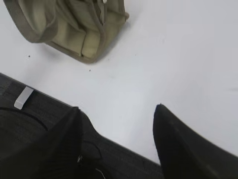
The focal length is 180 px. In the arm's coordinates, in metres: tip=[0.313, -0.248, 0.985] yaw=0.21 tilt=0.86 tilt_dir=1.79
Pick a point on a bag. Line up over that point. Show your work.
Bag: at (70, 29)
Going straight down, the gripper lands at: (115, 163)
Error right in the image ≈ -0.085 m
Error up in the image ≈ 0.208 m
Image right, in the arm's axes = (cos(yaw), sin(yaw)) = (cos(0.21), sin(0.21)) = (0.978, 0.208)
Image up, in the arm's axes = (-sin(yaw), cos(yaw)) = (-0.208, 0.978)
Move = error right × image right + error up × image up = -0.085 × (0.978, 0.208) + 0.208 × (-0.208, 0.978) = (-0.126, 0.186) m
Target = tip + move = (0.313, -0.248) + (-0.126, 0.186) = (0.187, -0.062) m
Length of the move = √((-0.126)² + 0.186²) = 0.225 m
Lined up before the move (within 0.02 m)? 0.225 ≥ 0.02, so no
